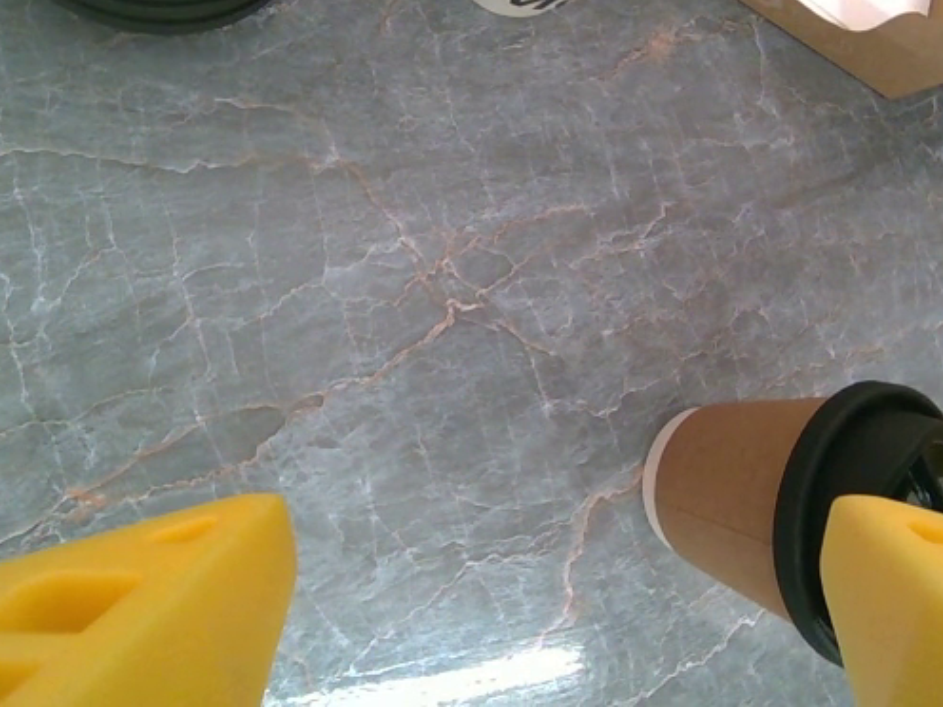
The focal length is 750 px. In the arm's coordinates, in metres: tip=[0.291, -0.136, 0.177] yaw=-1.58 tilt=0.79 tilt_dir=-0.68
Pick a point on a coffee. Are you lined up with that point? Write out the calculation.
Coffee: at (738, 502)
Spot straight below the gripper: (284, 427)
Error right in the image ≈ 0.125 m
Error up in the image ≈ -0.025 m
Image right, in the arm's axes = (cos(yaw), sin(yaw)) = (cos(-1.58), sin(-1.58)) = (-0.009, -1.000)
Image up, in the arm's axes = (-sin(yaw), cos(yaw)) = (1.000, -0.009)
Move = error right × image right + error up × image up = 0.125 × (-0.009, -1.000) + (-0.025) × (1.000, -0.009) = (-0.026, -0.125) m
Goal = tip + move = (0.291, -0.136) + (-0.026, -0.125) = (0.265, -0.261) m
Length of the move = √((-0.026)² + (-0.125)²) = 0.128 m
Lined up (within 0.02 m)? 0.128 ≥ 0.02, so no
